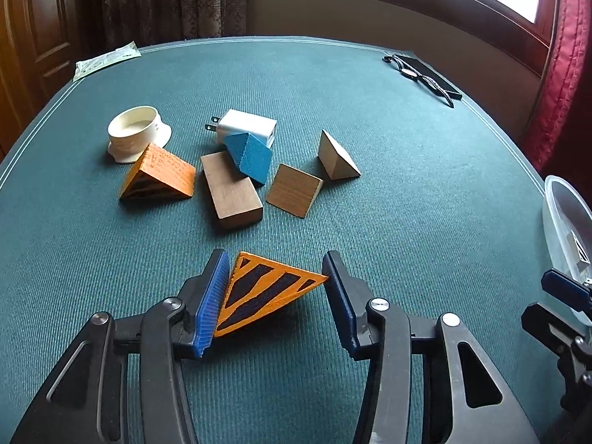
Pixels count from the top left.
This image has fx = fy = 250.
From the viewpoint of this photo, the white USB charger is 7.6in away.
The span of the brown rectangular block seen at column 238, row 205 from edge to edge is 1.1in.
